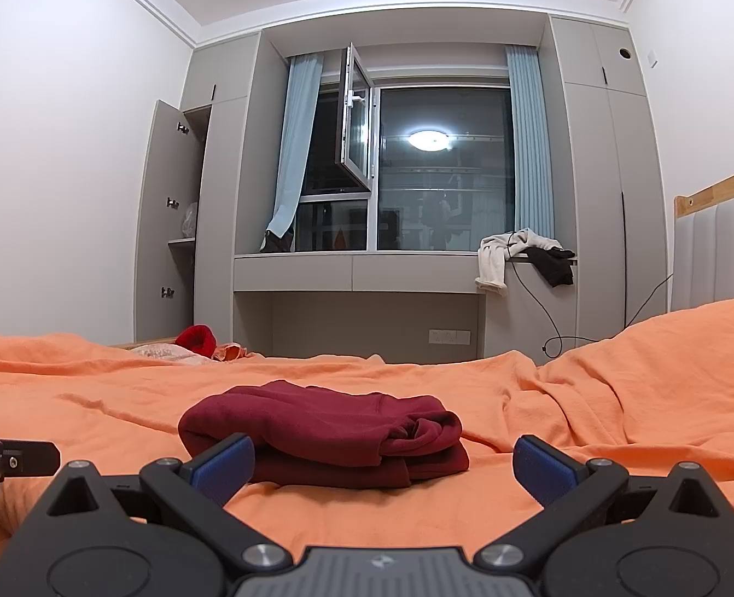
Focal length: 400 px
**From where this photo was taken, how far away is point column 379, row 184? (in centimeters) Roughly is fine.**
I'd estimate 293 cm.

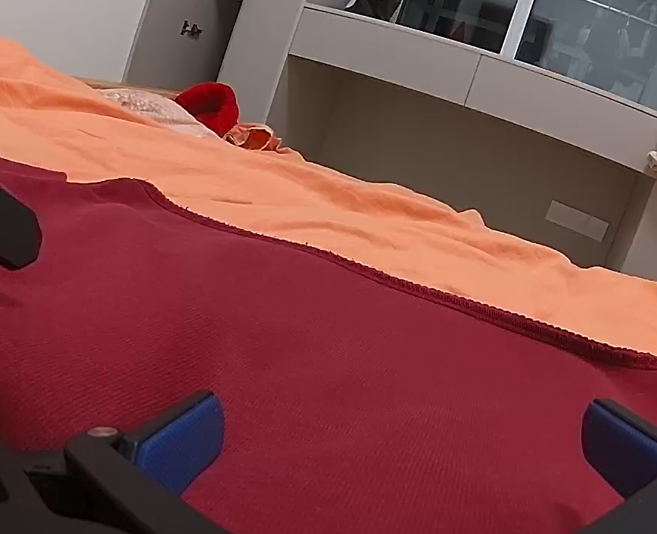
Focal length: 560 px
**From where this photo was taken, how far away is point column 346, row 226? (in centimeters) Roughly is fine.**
I'd estimate 48 cm.

